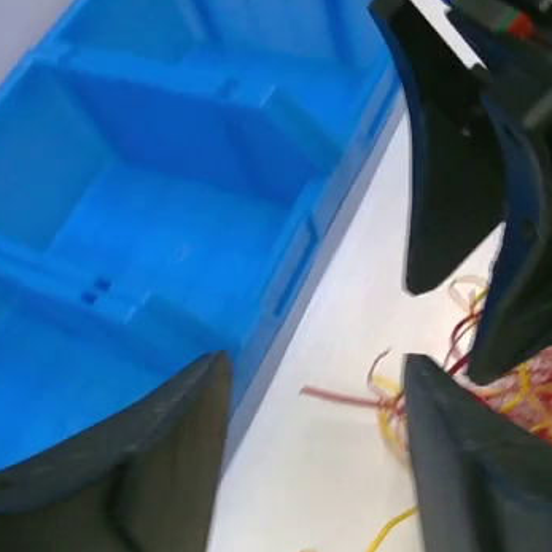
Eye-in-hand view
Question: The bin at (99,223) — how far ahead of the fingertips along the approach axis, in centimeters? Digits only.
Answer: 28.2

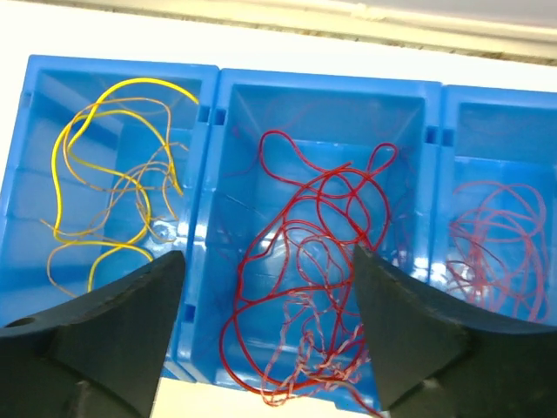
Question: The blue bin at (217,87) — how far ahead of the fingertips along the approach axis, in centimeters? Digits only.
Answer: 14.1

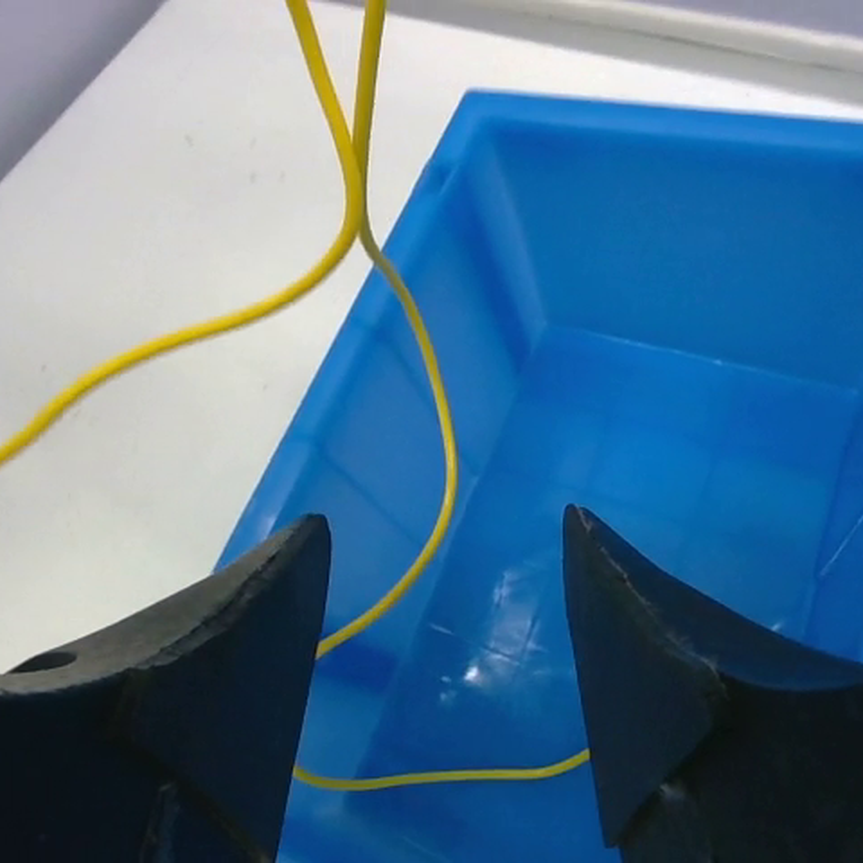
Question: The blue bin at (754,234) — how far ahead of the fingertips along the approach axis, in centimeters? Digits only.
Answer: 10.1

